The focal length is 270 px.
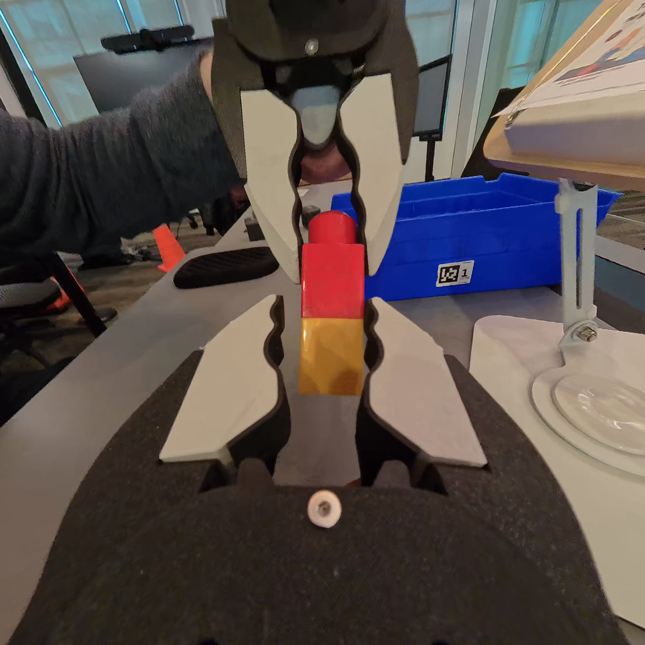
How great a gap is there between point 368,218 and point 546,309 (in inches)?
10.77

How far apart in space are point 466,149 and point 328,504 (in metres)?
5.573

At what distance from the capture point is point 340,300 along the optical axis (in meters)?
0.135

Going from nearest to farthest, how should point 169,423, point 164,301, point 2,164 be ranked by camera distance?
1. point 169,423
2. point 2,164
3. point 164,301

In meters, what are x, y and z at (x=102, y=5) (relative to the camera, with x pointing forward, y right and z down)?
(3.446, -2.800, -4.040)

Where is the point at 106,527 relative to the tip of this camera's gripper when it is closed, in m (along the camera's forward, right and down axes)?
(-0.093, -0.040, 0.048)

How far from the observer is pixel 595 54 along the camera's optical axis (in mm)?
162

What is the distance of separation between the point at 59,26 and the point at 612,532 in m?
6.370

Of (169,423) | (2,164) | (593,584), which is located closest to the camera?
(593,584)

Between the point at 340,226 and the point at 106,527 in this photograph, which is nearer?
the point at 106,527

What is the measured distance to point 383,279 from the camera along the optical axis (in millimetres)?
325

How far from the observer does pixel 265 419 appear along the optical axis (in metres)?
0.069

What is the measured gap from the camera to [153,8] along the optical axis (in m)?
3.466

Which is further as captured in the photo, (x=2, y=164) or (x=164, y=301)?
(x=164, y=301)

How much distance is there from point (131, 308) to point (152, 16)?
17.590ft

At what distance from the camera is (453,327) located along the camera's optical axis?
0.290 metres

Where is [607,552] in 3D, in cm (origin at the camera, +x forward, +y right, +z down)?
(12.9, 13.6, 10.9)

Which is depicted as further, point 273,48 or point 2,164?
point 2,164

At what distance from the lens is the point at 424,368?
0.086 metres

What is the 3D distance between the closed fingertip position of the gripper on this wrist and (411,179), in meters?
5.415

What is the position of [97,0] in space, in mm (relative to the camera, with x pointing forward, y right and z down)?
(3422, -2849, -4068)

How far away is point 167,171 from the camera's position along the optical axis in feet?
0.891

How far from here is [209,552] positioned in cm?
4.4

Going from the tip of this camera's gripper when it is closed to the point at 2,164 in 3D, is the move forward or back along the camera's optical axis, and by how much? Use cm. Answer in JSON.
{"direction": "forward", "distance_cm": 11.5}

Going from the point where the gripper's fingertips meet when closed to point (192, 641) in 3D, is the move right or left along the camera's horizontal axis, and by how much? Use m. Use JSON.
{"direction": "left", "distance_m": 0.018}

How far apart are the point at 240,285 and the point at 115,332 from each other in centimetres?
18.0

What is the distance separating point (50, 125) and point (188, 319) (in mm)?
6149
